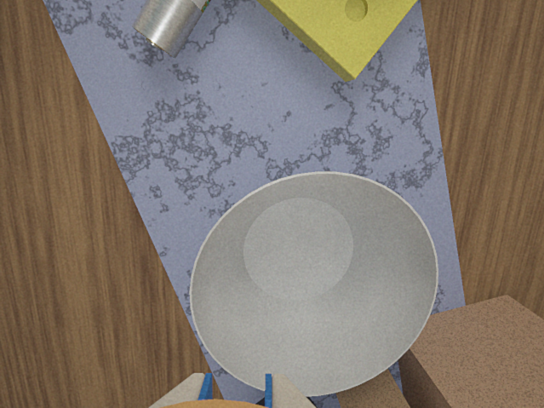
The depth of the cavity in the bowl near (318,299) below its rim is 0.058 m.
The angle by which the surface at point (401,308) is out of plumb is 21°.
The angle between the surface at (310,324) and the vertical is 30°.
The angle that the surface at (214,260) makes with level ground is 64°.
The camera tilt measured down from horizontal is 73°.
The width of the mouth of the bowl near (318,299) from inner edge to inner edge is 0.134 m.
